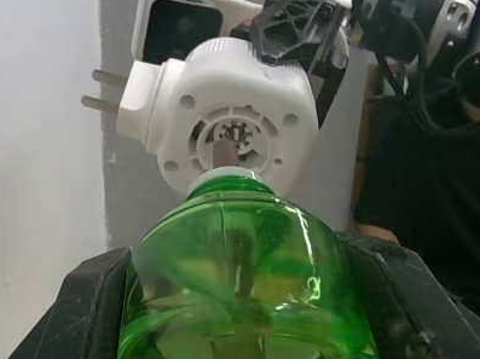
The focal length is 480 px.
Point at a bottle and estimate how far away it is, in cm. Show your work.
Location: (248, 348)
Endpoints: (126, 294), (367, 324)
Size in pixels = √((367 - 126)² + (324 - 294)²) = 243 px
True size ≈ 4.2 cm
Depth = focal length × true size / size in pixels = 480 × 4.2 / 243 = 8.3 cm
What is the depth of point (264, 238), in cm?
8.5
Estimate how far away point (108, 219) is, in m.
0.751
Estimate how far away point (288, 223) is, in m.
0.088
